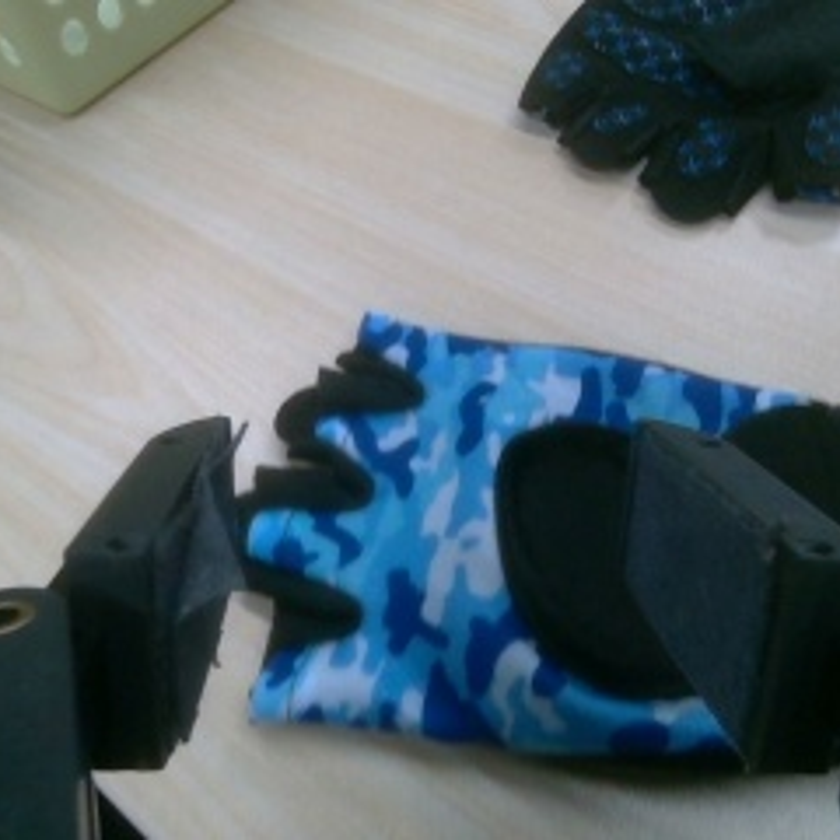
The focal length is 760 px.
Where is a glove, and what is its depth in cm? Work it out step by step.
Location: (435, 533)
Opposite edges: (536, 749), (583, 352)
Size in pixels = √((583 - 536)² + (749 - 352)²) = 400 px
True size ≈ 7.7 cm
Distance from the camera = focal length · true size / size in pixels = 760 · 7.7 / 400 = 14.6 cm
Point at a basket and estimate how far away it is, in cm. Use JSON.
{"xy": [54, 47], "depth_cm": 22.4}
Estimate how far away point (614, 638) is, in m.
0.13
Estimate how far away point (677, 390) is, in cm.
15.2
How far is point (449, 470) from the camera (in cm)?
14.7
